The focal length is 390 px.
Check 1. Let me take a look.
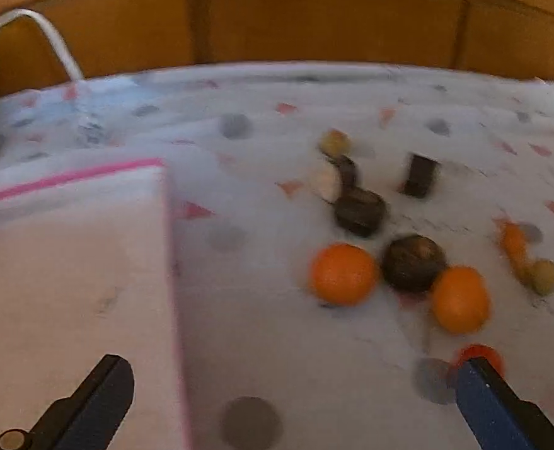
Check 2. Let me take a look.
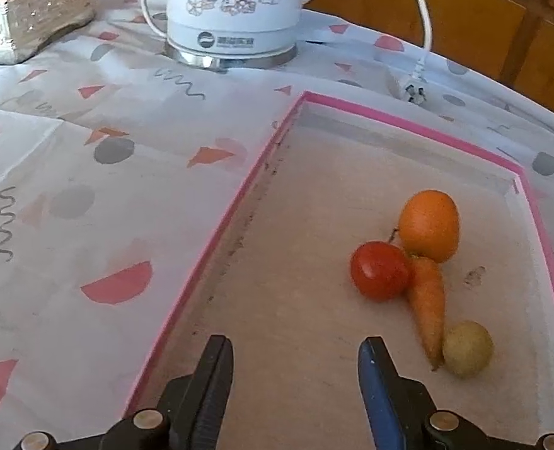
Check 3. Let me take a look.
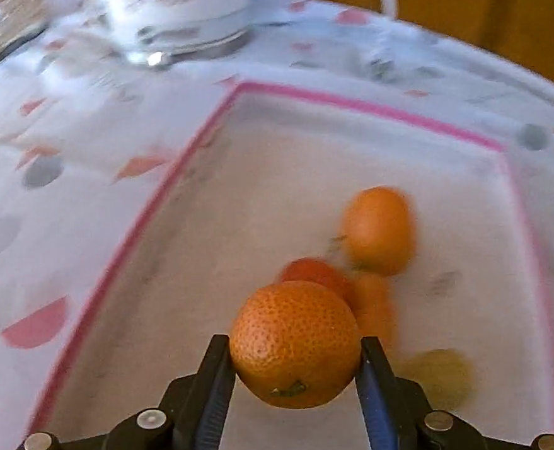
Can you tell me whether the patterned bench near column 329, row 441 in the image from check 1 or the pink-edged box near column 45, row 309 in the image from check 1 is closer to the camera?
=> the patterned bench
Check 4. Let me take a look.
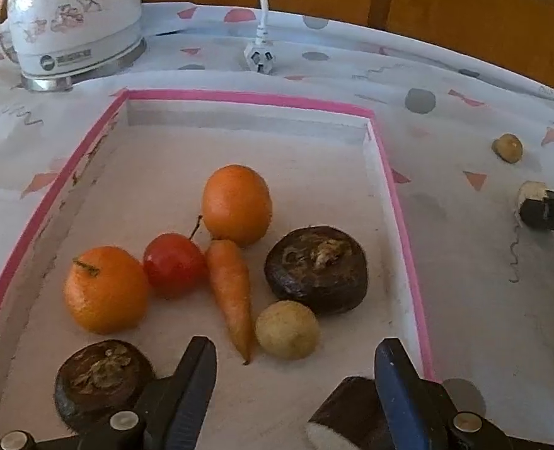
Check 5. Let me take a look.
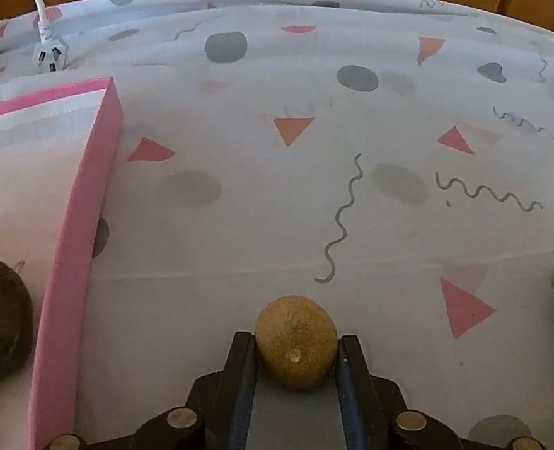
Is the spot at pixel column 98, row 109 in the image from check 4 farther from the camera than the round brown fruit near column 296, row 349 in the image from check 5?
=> yes
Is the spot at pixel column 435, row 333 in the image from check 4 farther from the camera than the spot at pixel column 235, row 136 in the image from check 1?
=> no
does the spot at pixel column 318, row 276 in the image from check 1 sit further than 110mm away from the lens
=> yes
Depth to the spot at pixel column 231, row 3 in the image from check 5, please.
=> 354mm
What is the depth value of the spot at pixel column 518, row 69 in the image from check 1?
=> 538mm
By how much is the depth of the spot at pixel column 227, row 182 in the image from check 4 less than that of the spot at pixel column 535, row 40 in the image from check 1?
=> 319mm
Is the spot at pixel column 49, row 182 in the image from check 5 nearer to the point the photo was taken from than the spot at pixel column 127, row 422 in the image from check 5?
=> no
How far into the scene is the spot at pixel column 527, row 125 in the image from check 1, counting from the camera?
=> 417mm
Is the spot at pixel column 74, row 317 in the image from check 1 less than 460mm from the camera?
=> yes
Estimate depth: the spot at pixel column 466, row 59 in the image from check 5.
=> 283mm
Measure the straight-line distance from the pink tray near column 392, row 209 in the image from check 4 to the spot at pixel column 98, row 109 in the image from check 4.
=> 243mm
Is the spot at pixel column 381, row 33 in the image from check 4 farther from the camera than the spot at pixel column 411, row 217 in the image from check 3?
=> yes
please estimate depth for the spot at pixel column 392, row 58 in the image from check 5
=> 278mm
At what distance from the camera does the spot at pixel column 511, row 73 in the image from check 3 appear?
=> 376mm
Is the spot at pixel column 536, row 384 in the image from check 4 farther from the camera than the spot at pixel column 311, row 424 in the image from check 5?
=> yes
